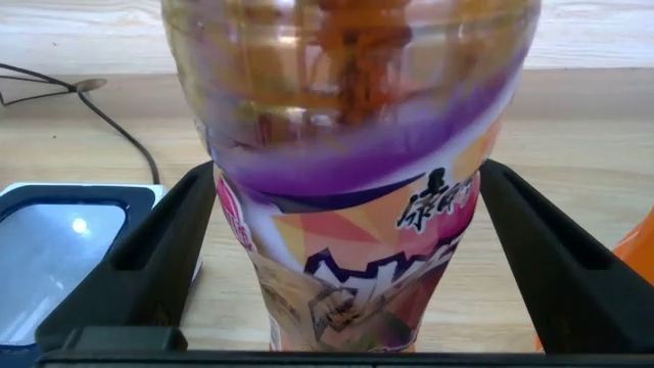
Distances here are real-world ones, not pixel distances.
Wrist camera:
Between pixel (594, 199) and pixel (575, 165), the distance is 4cm.
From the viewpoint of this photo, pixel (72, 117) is 39cm away.
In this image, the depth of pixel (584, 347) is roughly 7cm.
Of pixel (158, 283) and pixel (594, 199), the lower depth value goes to pixel (158, 283).
